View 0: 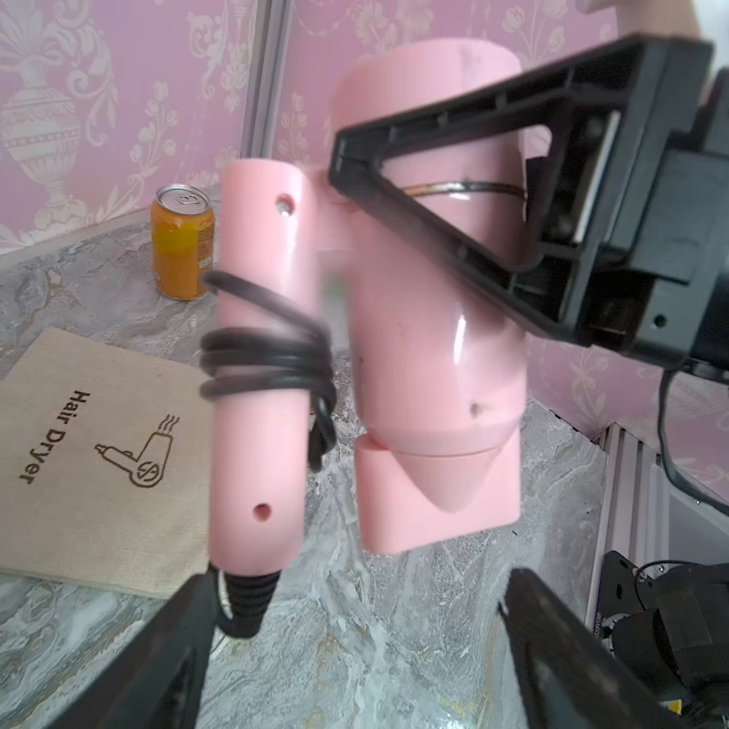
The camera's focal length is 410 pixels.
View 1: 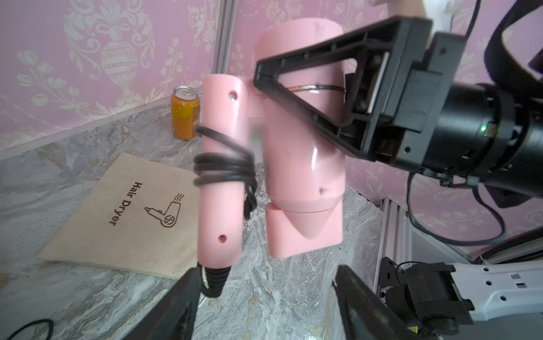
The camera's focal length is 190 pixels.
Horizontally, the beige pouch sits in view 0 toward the left.
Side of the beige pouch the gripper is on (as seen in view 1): right
